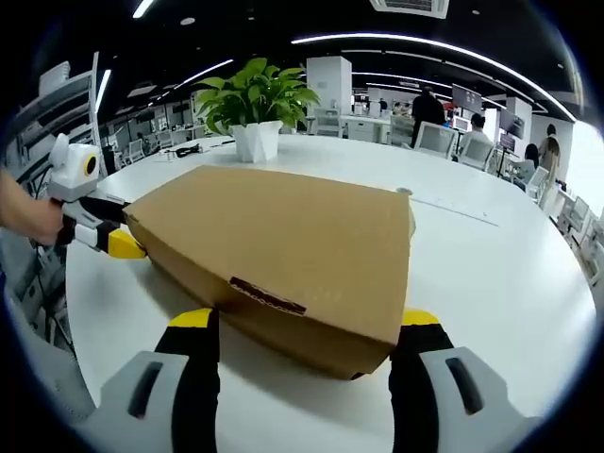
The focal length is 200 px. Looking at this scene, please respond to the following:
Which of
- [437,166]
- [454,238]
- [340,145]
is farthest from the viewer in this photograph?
[340,145]

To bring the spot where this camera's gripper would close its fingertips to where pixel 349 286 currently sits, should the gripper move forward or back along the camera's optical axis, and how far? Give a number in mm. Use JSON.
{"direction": "back", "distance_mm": 44}

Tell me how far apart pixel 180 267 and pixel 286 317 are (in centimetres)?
8.6

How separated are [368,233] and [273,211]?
6.6 centimetres

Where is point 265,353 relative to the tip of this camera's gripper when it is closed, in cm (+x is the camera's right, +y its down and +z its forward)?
(-4.3, 5.5, 1.2)

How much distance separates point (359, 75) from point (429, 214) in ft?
22.01

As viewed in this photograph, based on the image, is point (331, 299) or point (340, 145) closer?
point (331, 299)

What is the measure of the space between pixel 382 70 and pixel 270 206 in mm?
6670

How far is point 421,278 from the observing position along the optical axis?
198 mm

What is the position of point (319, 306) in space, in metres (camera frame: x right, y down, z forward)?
(0.007, 0.034, 0.076)

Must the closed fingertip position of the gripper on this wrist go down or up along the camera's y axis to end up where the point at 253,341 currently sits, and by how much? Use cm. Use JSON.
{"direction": "down", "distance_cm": 4.8}

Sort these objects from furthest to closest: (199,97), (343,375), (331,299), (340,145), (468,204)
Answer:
(340,145) → (199,97) → (468,204) → (343,375) → (331,299)

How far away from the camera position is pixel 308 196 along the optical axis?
0.16m

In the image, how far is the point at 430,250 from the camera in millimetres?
238

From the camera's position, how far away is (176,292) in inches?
7.42

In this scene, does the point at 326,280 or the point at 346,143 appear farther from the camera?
the point at 346,143

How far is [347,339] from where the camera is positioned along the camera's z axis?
69mm

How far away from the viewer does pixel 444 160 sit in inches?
27.39

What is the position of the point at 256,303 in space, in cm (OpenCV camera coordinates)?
(-2.2, 3.7, 8.5)

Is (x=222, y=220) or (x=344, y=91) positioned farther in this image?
(x=344, y=91)

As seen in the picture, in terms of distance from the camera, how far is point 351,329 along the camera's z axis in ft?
0.22

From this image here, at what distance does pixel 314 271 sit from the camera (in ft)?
0.30

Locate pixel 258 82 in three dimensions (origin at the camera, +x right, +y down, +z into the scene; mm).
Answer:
(-133, -415, 470)

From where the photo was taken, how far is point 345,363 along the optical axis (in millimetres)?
83

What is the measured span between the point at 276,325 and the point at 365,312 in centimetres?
4.4

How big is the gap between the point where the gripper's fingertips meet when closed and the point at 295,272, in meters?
0.05

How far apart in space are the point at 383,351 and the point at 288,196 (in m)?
0.13
